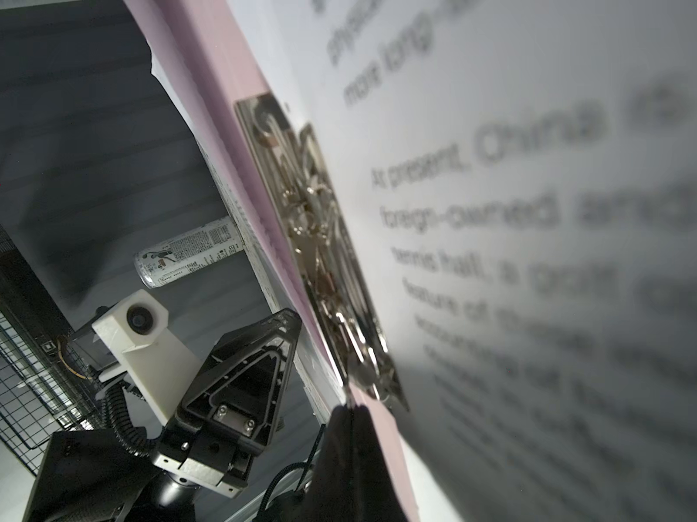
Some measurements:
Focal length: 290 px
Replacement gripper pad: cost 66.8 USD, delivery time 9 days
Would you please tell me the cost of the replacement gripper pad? 66.8 USD
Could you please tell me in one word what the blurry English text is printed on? Paper
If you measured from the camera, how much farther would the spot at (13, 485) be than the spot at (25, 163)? The spot at (13, 485) is farther by 7.4 cm.
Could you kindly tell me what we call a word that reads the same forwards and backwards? A palindrome
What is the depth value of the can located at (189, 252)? Somewhere near 43.6 cm.
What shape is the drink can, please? The drink can is a cylinder.
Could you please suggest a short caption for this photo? A robot gripper works close to a printed page, with another robotic arm in the background.
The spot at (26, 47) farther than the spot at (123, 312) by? Estimated 21.8 cm.
